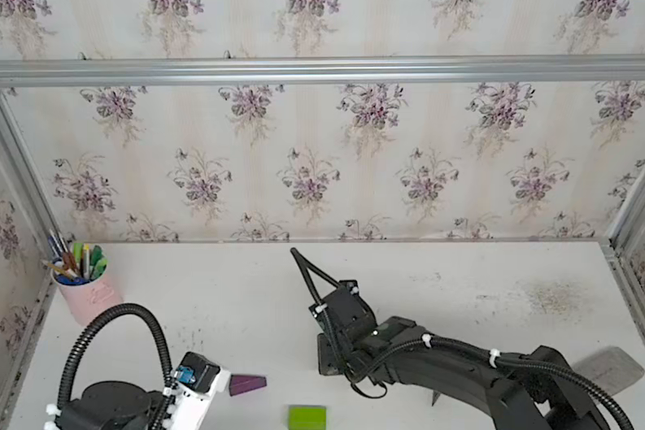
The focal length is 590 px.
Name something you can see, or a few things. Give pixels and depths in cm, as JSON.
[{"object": "coloured pens bunch", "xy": [71, 263], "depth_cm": 104.1}]
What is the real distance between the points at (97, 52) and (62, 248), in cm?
33.0
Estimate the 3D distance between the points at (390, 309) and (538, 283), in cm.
30.5
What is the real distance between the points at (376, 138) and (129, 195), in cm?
49.5
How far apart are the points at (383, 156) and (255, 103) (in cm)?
25.6
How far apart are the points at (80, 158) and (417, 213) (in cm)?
66.2
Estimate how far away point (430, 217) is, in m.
1.226
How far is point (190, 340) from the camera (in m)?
1.071
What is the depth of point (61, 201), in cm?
117.4
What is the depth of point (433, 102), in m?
1.047
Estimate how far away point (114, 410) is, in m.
0.488
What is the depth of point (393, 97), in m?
1.042
